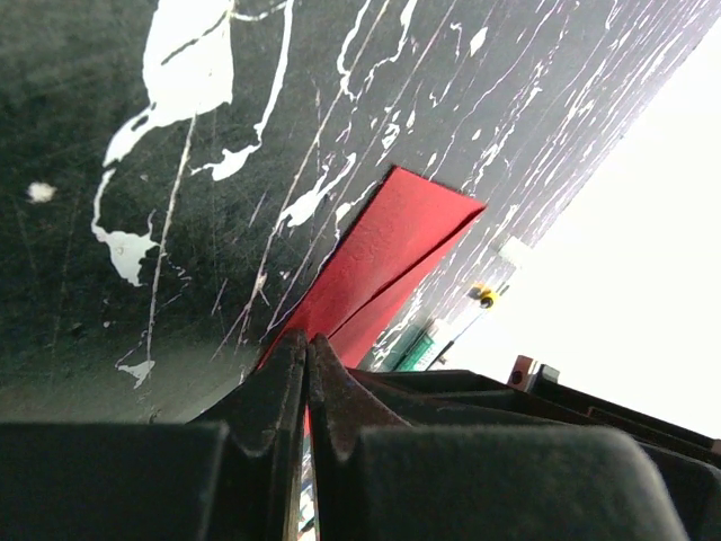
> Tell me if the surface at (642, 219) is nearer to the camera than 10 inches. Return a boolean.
false
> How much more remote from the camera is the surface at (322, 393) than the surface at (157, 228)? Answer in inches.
0.9
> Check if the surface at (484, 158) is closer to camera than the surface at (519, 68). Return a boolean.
false
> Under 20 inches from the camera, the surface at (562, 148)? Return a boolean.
true
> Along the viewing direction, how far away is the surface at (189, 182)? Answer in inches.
2.7
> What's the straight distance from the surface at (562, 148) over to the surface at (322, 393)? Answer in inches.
11.3
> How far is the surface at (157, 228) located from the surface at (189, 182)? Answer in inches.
0.3
